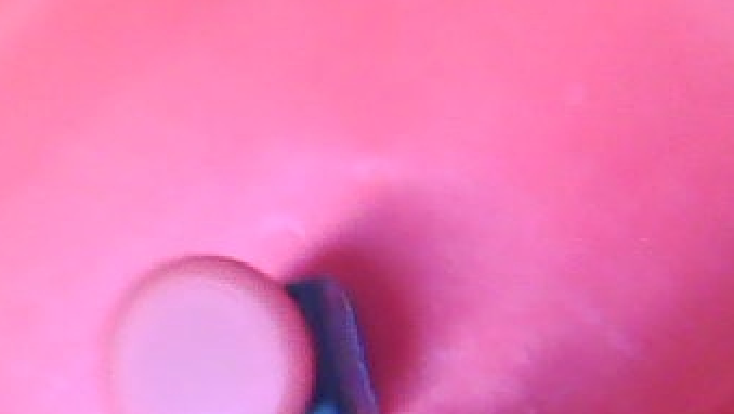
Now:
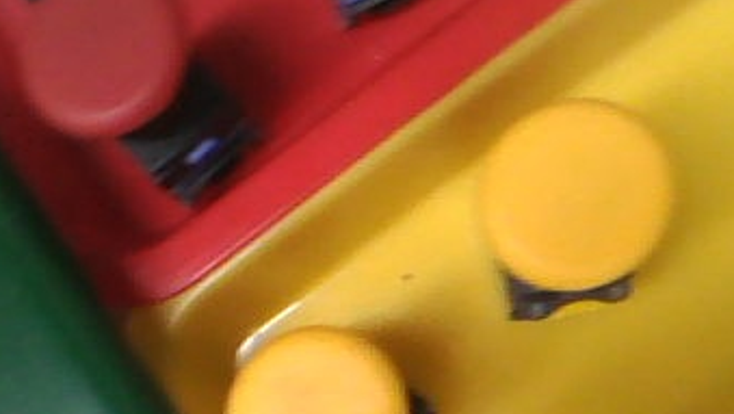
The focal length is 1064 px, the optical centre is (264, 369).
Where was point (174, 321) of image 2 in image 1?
out of view
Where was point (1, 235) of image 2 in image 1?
out of view
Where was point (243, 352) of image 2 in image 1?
out of view
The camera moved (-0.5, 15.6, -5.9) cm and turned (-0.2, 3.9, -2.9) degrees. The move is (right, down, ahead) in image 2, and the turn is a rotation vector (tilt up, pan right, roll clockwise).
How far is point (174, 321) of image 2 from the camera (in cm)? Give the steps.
Same point in image 1: out of view, so can't triangulate
Depth by eye: about 27.8 cm
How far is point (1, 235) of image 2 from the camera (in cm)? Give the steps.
Same point in image 1: out of view, so can't triangulate
Depth by eye: about 24.6 cm
